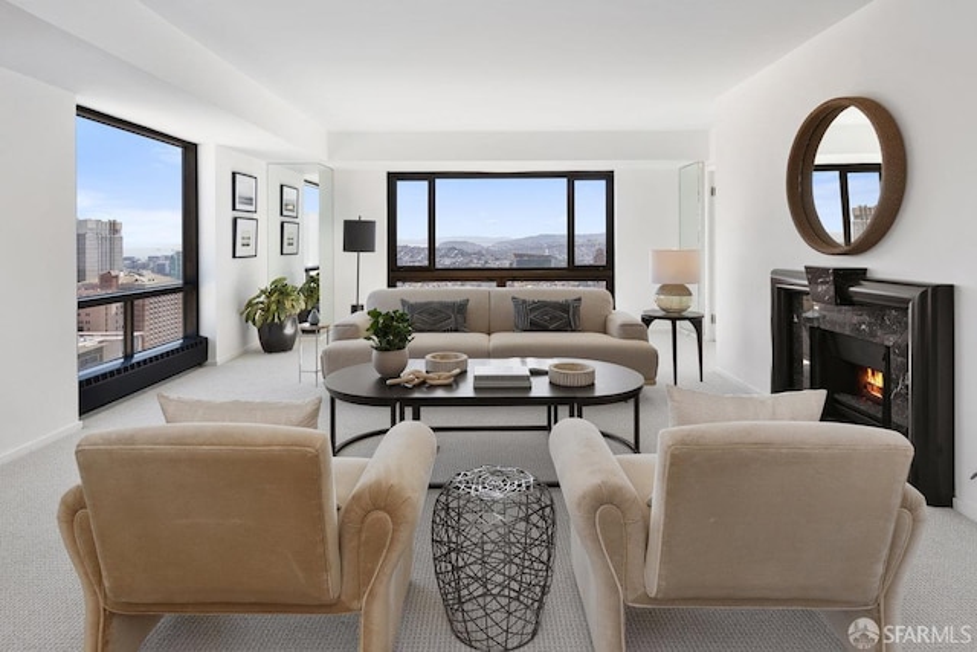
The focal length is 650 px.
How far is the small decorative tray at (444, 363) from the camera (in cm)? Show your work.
Endpoints: (424, 361), (468, 361)
Real size ≈ 24.6 cm
Size in the image = 468 - 424 = 44 px
Distance = focal length · real size / size in the image = 650 · 24.6 / 44 = 363.4 cm
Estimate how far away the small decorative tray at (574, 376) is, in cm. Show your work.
Endpoints: (547, 374), (595, 374)
Real size ≈ 24.8 cm
Size in the image = 595 - 547 = 48 px
Distance = focal length · real size / size in the image = 650 · 24.8 / 48 = 335.8 cm
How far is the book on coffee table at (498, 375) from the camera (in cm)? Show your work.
Endpoints: (472, 377), (531, 377)
Real size ≈ 29.9 cm
Size in the image = 531 - 472 = 59 px
Distance = focal length · real size / size in the image = 650 · 29.9 / 59 = 329.4 cm
